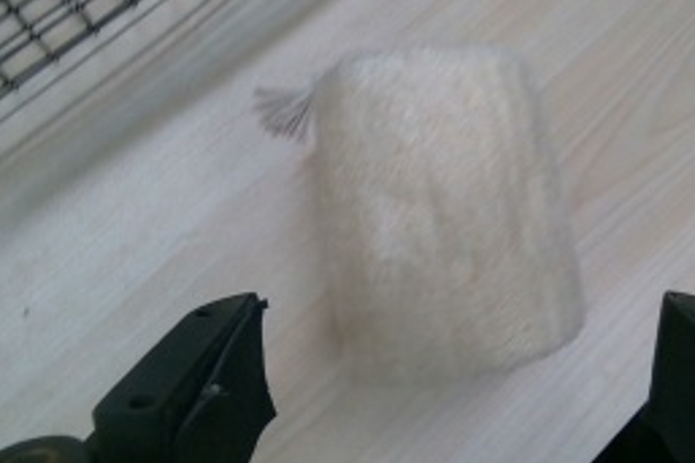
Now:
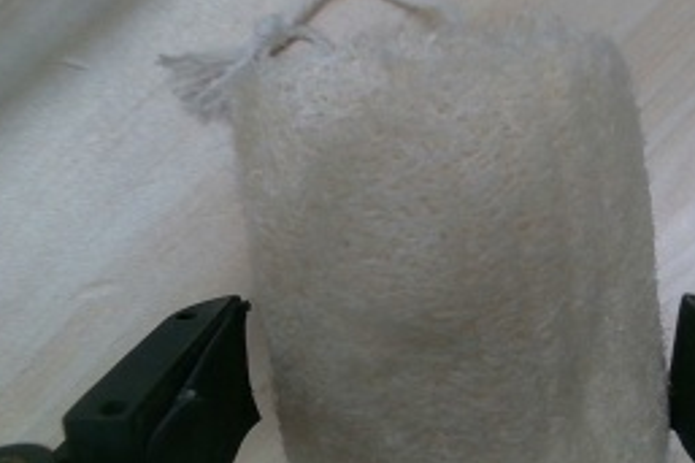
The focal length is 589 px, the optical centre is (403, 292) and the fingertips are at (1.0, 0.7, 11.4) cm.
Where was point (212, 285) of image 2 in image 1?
[269, 241]
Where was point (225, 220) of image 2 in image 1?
[282, 197]
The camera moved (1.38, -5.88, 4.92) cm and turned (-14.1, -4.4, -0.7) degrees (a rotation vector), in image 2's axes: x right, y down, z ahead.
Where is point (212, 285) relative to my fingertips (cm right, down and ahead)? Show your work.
Same point in image 1: (269, 241)
Lens distortion: small
With the camera's turn undone = (269, 241) rotated by (14.1, 4.4, 0.7) degrees = (312, 89)
Disparity in y = 89 - 285 = -196 px
Pixels from centre = 89 - 292 = -203 px
Depth = (focal length * move down - pixels from centre * move ahead) / disparity = (589 * (-5.88) - (-203) * 4.92) / (-196) = (-3463.32 - (-998.76)) / (-196) = -2464.56 / (-196) = 12.6 cm
Right of the camera = (x - centre x) * depth / focal length = (212 - 403) * 12.6 / 589 = -4.1 cm
Down from the camera = (y - centre y) * depth / focal length = (285 - 292) * 12.6 / 589 = -0.1 cm
Offset = (right, down, depth) - fingertips = (-4.1, -0.1, 12.6) - (1.0, 0.7, 11.4) = (-5.1, -0.8, 1.2) cm
Between the fingers? no
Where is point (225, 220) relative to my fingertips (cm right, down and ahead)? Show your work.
Same point in image 1: (282, 197)
Lens distortion: small
With the camera's turn undone = (282, 197) rotated by (14.1, 4.4, 0.7) degrees = (324, 40)
Disparity in y = 40 - 220 = -180 px
Pixels from centre = 40 - 292 = -252 px
Depth = (focal length * move down - pixels from centre * move ahead) / disparity = (589 * (-5.88) - (-252) * 4.92) / (-180) = (-3463.32 - (-1239.84)) / (-180) = -2223.48 / (-180) = 12.4 cm
Right of the camera = (x - centre x) * depth / focal length = (225 - 403) * 12.4 / 589 = -3.7 cm
Down from the camera = (y - centre y) * depth / focal length = (220 - 292) * 12.4 / 589 = -1.5 cm
Offset = (right, down, depth) - fingertips = (-3.7, -1.5, 12.4) - (1.0, 0.7, 11.4) = (-4.7, -2.2, 1.0) cm
Between the fingers? no
